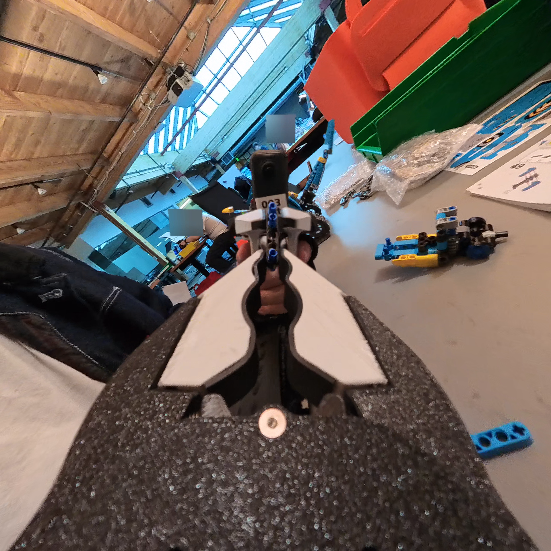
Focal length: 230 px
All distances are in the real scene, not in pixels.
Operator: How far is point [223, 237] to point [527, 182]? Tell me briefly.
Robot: My estimate is 125.3 in.
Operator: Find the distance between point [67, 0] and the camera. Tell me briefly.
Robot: I'd estimate 91.8 in.
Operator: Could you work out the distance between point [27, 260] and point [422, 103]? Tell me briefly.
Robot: Approximately 24.5 in.
